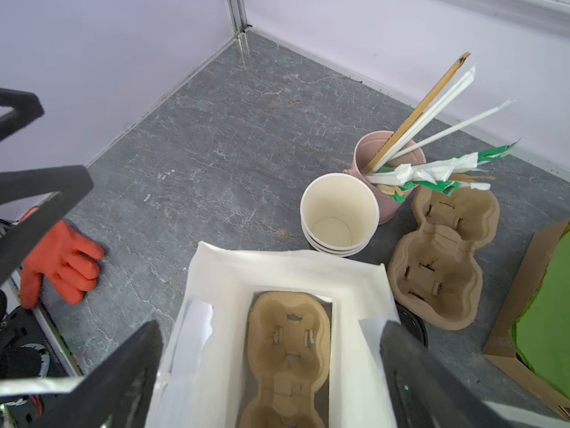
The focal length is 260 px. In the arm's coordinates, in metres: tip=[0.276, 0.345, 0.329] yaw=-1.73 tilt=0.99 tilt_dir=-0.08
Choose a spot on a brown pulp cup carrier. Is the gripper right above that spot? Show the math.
Brown pulp cup carrier: pixel (435, 273)
Where the gripper would land: (292, 343)
Error right in the image ~ 0.212 m
Error up in the image ~ 0.081 m
Image right, in the arm's axes = (cos(yaw), sin(yaw)) = (cos(-1.73), sin(-1.73)) = (-0.159, -0.987)
Image up, in the arm's axes = (-sin(yaw), cos(yaw)) = (0.987, -0.159)
Move = error right * image right + error up * image up = 0.212 * (-0.159, -0.987) + 0.081 * (0.987, -0.159) = (0.046, -0.222) m
Goal = tip + move = (0.276, 0.345) + (0.046, -0.222) = (0.322, 0.123) m
Distance to move = sqrt(0.046**2 + (-0.222)**2) = 0.227 m
Lined up (within 0.02 m)? 0.227 >= 0.02, so no
